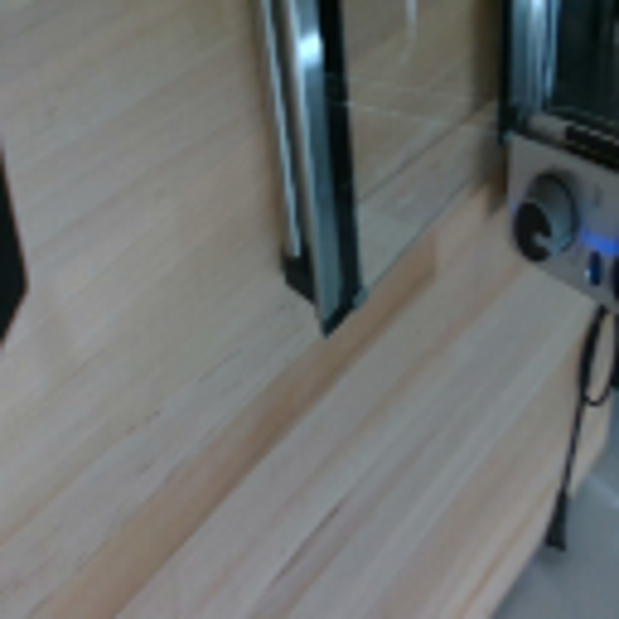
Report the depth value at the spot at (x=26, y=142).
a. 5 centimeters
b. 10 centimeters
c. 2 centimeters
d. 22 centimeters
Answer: d.
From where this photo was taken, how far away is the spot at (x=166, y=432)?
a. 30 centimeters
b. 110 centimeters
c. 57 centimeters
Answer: a.
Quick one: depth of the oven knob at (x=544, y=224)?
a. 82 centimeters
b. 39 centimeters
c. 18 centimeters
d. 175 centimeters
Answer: b.
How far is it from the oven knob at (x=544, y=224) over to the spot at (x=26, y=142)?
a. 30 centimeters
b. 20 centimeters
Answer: a.
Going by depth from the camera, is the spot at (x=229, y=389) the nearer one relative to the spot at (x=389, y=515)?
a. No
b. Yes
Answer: b.
